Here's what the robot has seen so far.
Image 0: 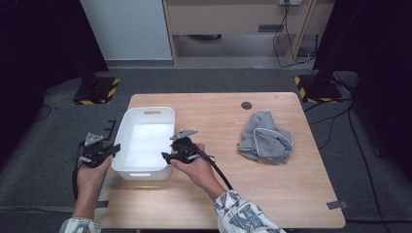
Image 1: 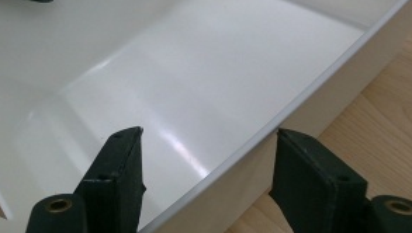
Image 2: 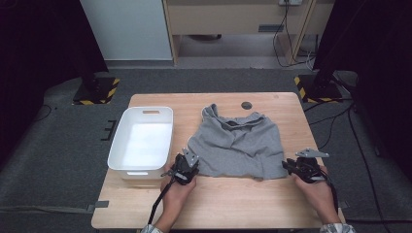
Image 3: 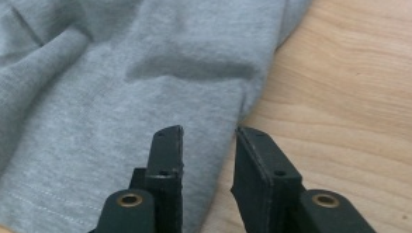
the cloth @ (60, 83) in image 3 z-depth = 143 mm
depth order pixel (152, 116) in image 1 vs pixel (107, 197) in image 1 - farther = pixel (152, 116) in image 1
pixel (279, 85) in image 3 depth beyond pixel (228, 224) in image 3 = 40 mm
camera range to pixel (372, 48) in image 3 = 179 mm
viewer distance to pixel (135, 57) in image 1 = 267 mm
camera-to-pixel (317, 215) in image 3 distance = 66 mm
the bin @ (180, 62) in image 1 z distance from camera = 257 mm
